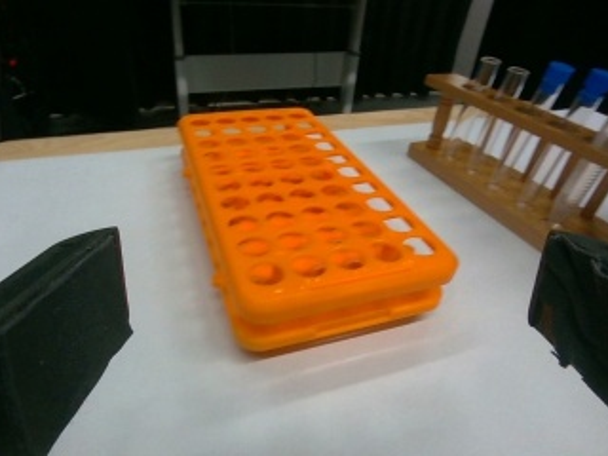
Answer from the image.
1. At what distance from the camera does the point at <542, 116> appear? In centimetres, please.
32.3 cm
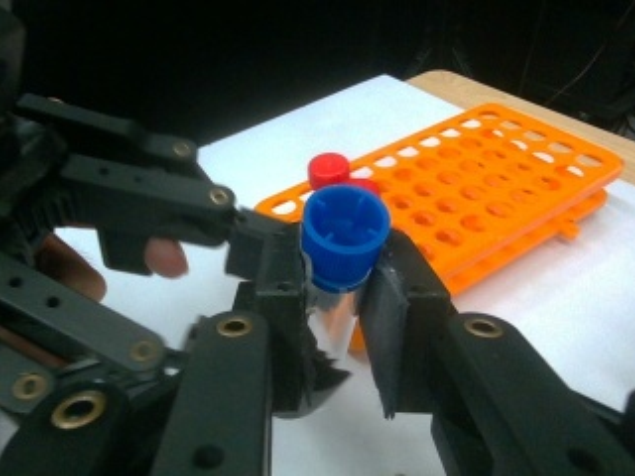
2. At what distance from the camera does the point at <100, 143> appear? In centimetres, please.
13.8 cm
